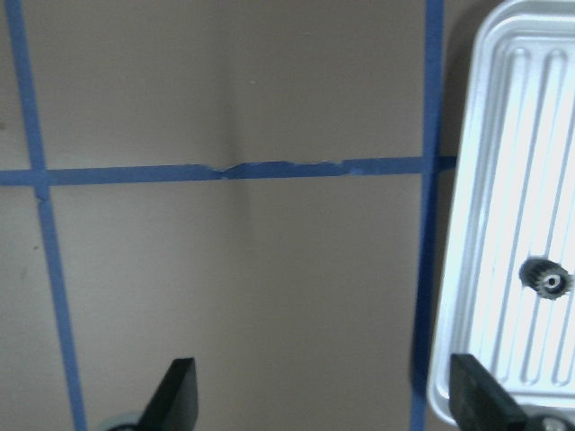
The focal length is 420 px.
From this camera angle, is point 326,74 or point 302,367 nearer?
point 326,74

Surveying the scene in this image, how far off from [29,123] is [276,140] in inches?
6.00

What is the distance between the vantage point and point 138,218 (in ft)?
0.871

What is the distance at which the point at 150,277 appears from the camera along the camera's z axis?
0.900 ft

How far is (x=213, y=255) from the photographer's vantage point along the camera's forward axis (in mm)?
268

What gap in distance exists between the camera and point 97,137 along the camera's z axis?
0.838 feet

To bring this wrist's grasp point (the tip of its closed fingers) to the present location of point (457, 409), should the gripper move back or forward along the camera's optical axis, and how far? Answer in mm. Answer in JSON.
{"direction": "back", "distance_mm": 22}

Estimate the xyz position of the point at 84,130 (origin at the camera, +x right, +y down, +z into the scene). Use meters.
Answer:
(-0.125, -0.052, 0.255)

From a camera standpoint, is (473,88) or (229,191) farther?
(229,191)

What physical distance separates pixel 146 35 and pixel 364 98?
0.428ft

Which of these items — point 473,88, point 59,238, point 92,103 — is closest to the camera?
point 473,88

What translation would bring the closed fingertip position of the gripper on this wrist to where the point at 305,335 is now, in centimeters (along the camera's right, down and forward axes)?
(-0.1, 2.2, 11.7)

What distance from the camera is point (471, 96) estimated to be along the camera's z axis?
23.0 centimetres

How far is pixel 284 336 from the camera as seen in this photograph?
278 mm

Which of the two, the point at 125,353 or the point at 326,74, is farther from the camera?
the point at 125,353

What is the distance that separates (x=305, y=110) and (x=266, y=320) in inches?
5.37

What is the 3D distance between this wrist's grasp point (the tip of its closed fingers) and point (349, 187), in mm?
122

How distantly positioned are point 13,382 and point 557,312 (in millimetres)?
375

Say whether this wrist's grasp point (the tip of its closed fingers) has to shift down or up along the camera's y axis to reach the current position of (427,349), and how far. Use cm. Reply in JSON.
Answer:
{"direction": "down", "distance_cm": 3.1}

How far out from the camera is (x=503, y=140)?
240mm

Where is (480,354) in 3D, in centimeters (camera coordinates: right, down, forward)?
(12.4, 9.0, 27.1)

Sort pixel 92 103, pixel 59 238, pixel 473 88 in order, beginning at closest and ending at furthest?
1. pixel 473 88
2. pixel 92 103
3. pixel 59 238

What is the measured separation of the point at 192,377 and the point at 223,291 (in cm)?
13.5

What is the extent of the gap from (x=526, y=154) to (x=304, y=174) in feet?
0.425

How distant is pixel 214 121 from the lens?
0.817ft

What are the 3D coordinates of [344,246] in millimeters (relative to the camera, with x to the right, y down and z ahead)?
(35, 19, 262)

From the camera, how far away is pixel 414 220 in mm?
255
